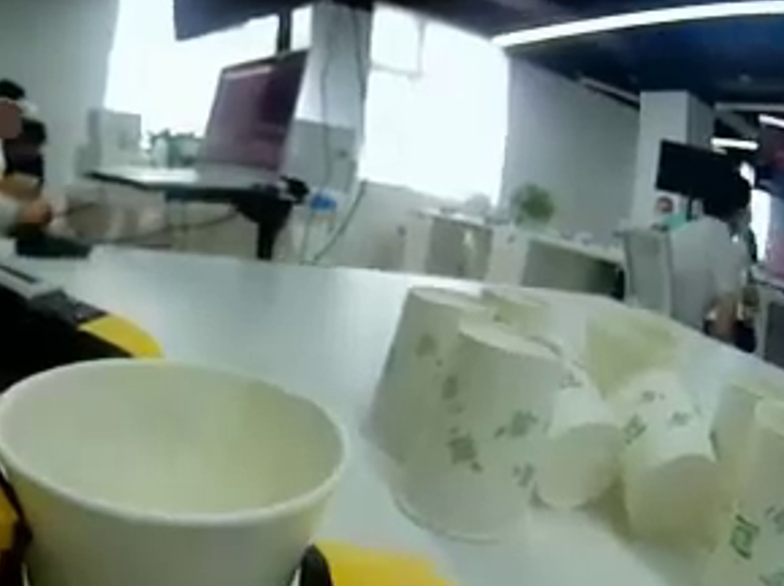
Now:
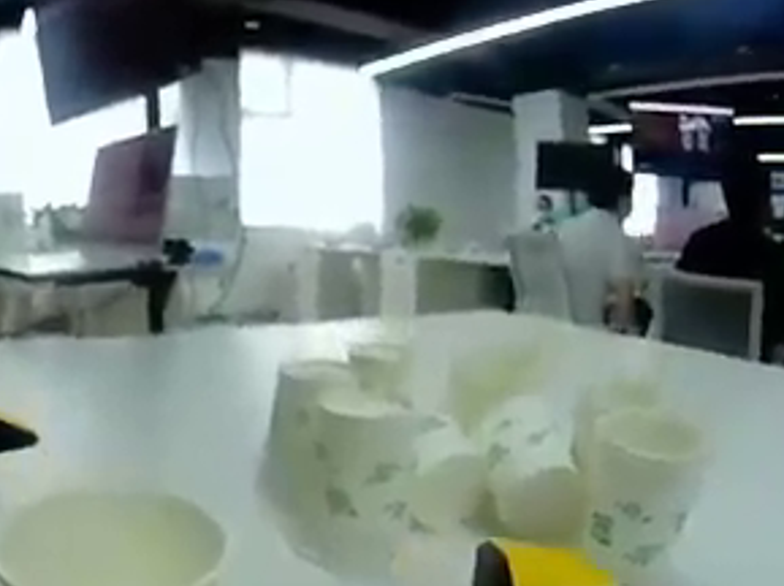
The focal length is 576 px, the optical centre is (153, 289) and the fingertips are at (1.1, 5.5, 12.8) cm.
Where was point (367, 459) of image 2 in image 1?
[503, 404]
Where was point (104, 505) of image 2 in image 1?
[211, 383]
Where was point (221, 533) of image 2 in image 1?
[339, 440]
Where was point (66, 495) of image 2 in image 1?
[161, 365]
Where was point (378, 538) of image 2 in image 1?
[495, 506]
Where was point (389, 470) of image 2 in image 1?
[525, 422]
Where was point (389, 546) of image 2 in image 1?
[505, 519]
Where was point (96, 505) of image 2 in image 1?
[201, 381]
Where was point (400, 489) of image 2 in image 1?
[531, 449]
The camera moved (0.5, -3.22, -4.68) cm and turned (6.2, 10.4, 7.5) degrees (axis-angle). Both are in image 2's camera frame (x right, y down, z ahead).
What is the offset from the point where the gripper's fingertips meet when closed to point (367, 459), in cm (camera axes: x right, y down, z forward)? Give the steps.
Same point in image 1: (503, 404)
Lens distortion: too large to triangulate
Depth by eye ≈ 26.2 cm
Right of the camera ≈ 10.6 cm
Down from the camera ≈ 8.4 cm
Offset = (right, down, depth) − fingertips = (10.6, 8.4, 26.2) − (1.1, 5.5, 12.8) = (9.5, 2.9, 13.4) cm
Would the fingertips close on that exact spot? no
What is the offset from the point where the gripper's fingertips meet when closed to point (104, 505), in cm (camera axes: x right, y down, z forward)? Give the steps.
Same point in image 1: (211, 383)
Lens distortion: too large to triangulate
Depth by eye ≈ 18.9 cm
Right of the camera ≈ -1.7 cm
Down from the camera ≈ 7.5 cm
Offset = (right, down, depth) − fingertips = (-1.7, 7.5, 18.9) − (1.1, 5.5, 12.8) = (-2.8, 2.0, 6.1) cm
Would the fingertips close on that exact spot? no
